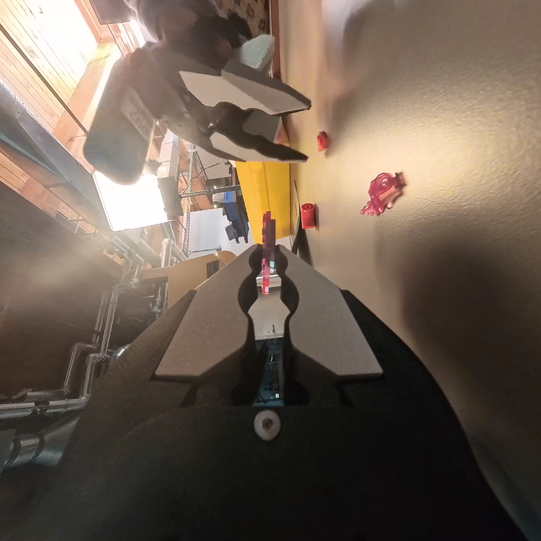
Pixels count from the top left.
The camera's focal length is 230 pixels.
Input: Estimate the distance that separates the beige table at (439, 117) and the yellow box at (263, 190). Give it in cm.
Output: 42.7 cm
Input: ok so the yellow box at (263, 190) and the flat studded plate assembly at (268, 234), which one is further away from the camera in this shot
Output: the yellow box
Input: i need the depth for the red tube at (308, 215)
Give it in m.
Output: 0.257 m
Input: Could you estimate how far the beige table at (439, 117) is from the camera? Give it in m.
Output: 0.068 m
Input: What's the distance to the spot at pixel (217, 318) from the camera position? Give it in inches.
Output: 3.2 in
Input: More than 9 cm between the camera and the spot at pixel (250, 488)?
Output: no
